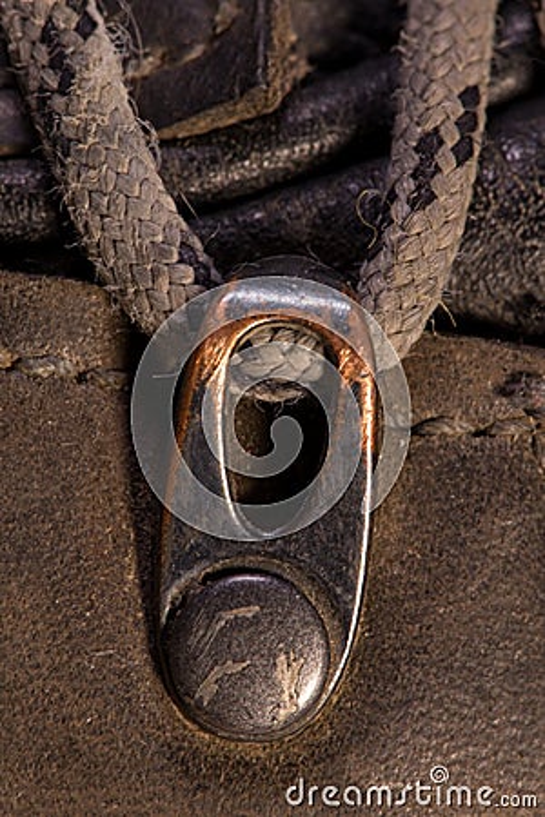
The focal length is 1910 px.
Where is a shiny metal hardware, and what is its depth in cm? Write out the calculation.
Location: (266, 574)
Endpoints: (244, 738), (295, 258)
Size in pixels = sqrt((295 - 244)^2 + (738 - 258)^2) = 483 px
Real size ≈ 2.6 cm
Distance from the camera = focal length * real size / size in pixels = 1910 * 2.6 / 483 = 10.3 cm
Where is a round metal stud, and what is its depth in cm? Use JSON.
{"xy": [247, 656], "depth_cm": 10.2}
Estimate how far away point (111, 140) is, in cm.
10.7
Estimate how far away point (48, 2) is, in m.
0.108
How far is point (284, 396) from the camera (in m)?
0.106
